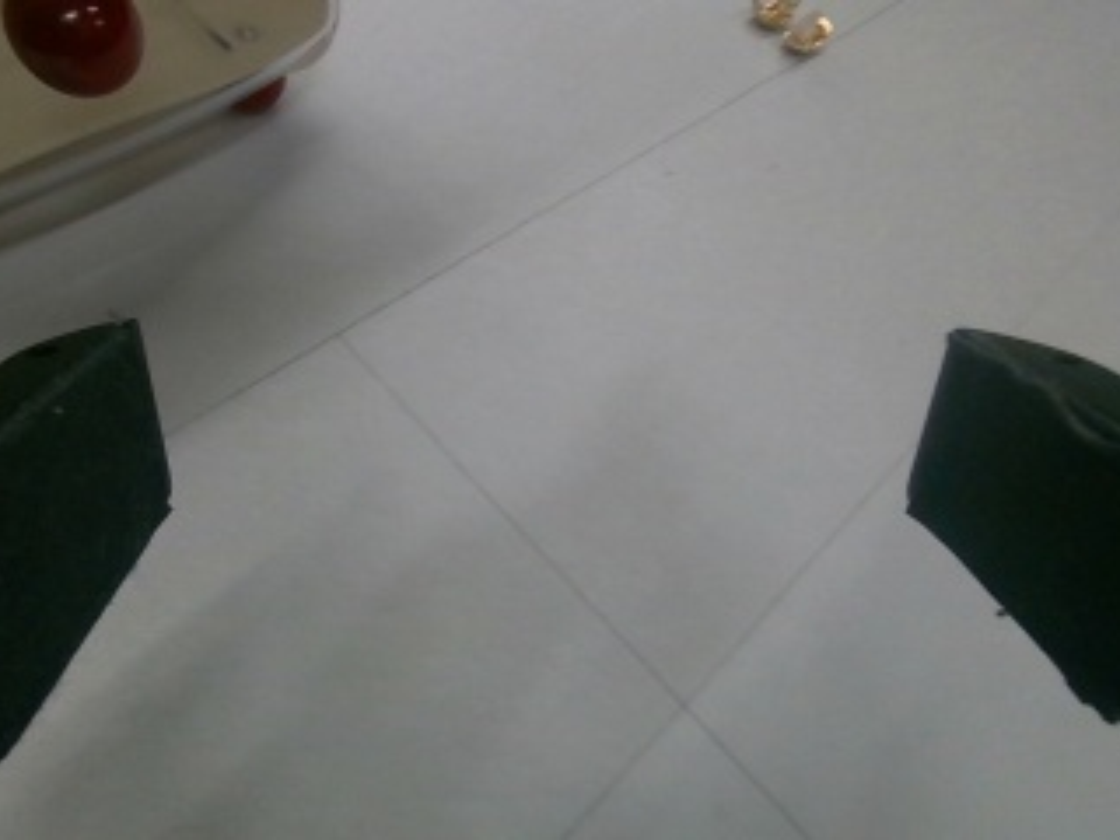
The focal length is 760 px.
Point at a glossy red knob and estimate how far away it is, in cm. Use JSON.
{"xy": [71, 36], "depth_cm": 10.3}
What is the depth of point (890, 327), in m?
0.17
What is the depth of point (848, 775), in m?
0.12
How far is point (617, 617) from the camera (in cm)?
13.0
